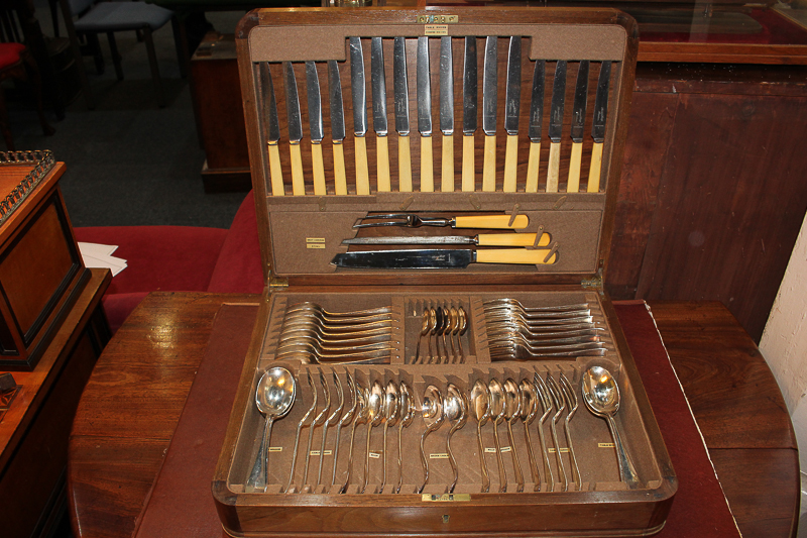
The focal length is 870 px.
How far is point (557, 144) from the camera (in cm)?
109.0
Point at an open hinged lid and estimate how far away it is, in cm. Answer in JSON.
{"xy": [438, 138], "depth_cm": 110.0}
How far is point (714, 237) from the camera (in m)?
1.310
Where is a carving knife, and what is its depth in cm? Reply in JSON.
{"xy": [442, 256], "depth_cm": 112.7}
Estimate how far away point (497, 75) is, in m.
1.075
